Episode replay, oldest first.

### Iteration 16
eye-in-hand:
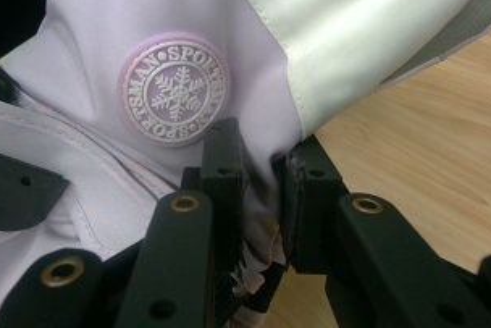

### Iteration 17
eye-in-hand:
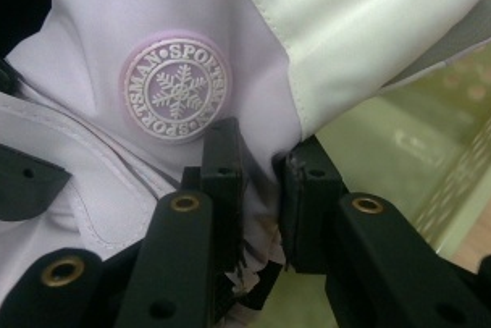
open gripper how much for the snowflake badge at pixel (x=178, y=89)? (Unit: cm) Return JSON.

{"answer_cm": 2.7}

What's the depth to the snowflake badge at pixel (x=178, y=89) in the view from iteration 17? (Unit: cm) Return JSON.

{"answer_cm": 8.9}

